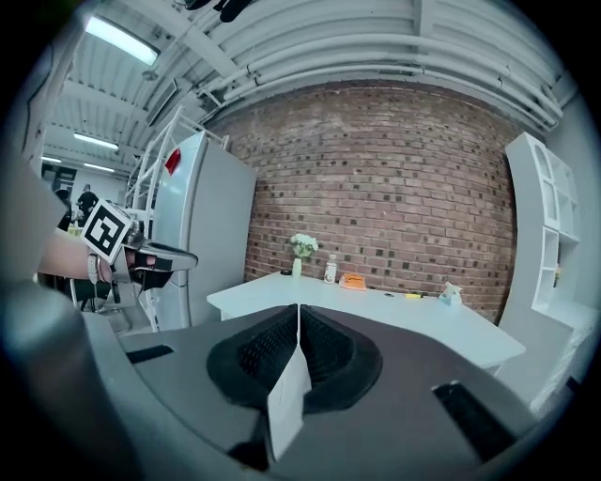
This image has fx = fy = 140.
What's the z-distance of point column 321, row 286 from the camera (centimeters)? 79.2 centimeters
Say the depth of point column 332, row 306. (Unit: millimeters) 545 millimeters
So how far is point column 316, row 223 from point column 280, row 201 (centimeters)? 33.5 centimeters
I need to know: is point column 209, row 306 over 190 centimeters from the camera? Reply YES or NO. NO
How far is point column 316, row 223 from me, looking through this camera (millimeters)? 955 millimeters
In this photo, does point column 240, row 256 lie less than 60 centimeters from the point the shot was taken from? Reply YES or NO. NO
